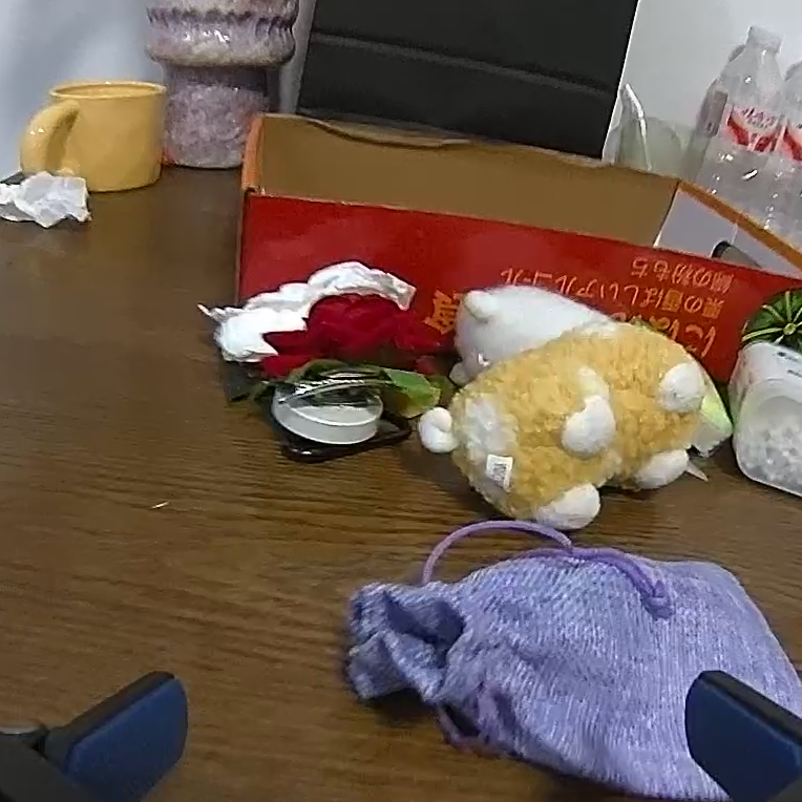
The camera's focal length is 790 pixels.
<question>Cropping slivers off the image's lower edge, which object is lost sooner, the yellow plush toy or the purple drawstring pouch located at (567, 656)?</question>
<answer>the purple drawstring pouch</answer>
<question>Turn the image a quarter turn counterclockwise. Which of the purple drawstring pouch or the yellow plush toy would then be further left?</question>
<answer>the yellow plush toy</answer>
